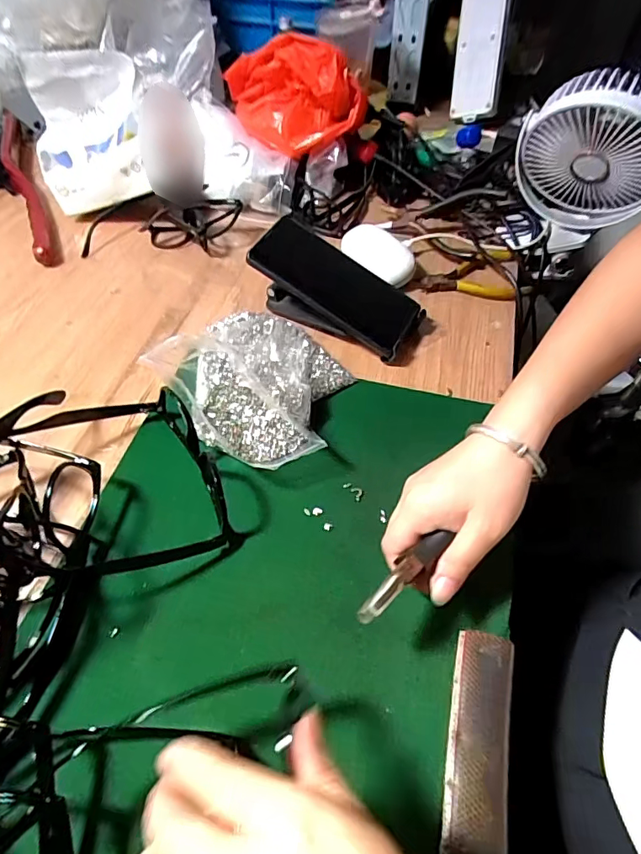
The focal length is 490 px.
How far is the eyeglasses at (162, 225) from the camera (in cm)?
57.6
